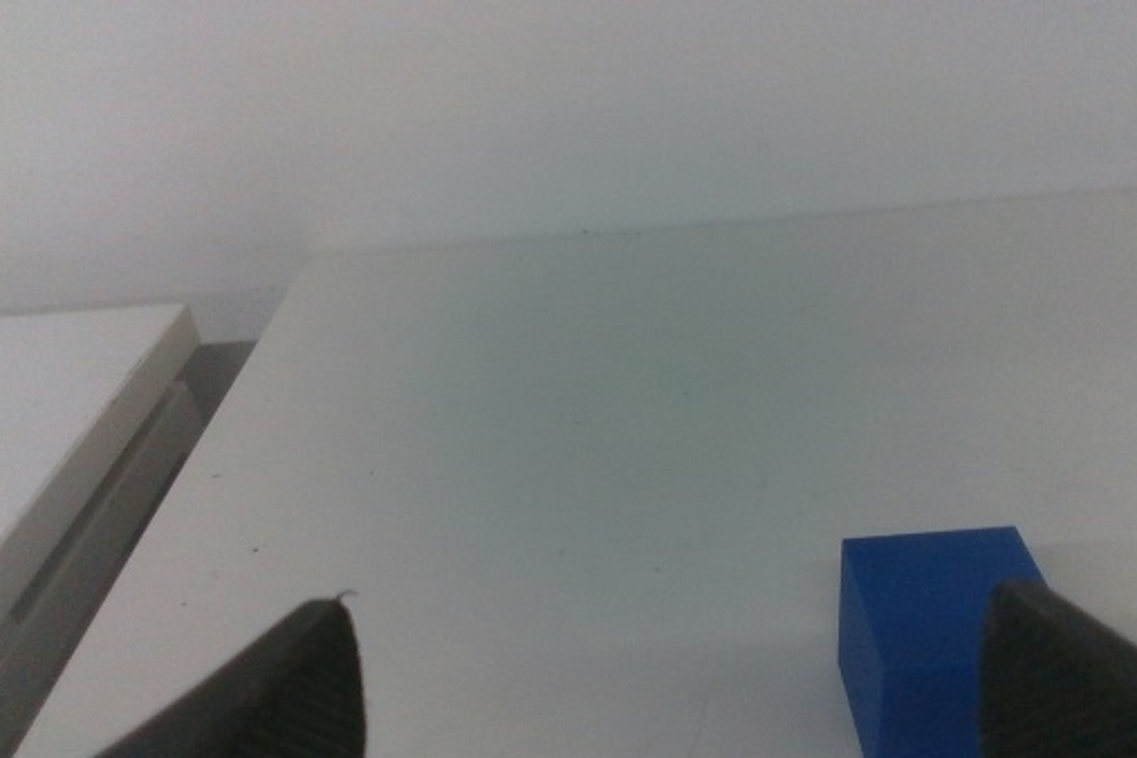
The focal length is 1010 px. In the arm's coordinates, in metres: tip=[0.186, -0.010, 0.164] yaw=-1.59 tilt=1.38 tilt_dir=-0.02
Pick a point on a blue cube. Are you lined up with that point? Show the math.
Blue cube: pixel (940, 653)
Where the gripper would land if lowered straight down: below the image
Offset right in the image: about 0.067 m
Offset up in the image: about 0.095 m
Image right, in the arm's axes = (cos(yaw), sin(yaw)) = (cos(-1.59), sin(-1.59)) = (-0.019, -1.000)
Image up, in the arm's axes = (-sin(yaw), cos(yaw)) = (1.000, -0.019)
Move = offset right * image right + offset up * image up = 0.067 * (-0.019, -1.000) + 0.095 * (1.000, -0.019) = (0.094, -0.069) m
Target = tip + move = (0.186, -0.010) + (0.094, -0.069) = (0.280, -0.079) m
Length of the move = sqrt(0.094^2 + (-0.069)^2) = 0.117 m
Lined up (within 0.02 m)? 0.117 >= 0.02, so no
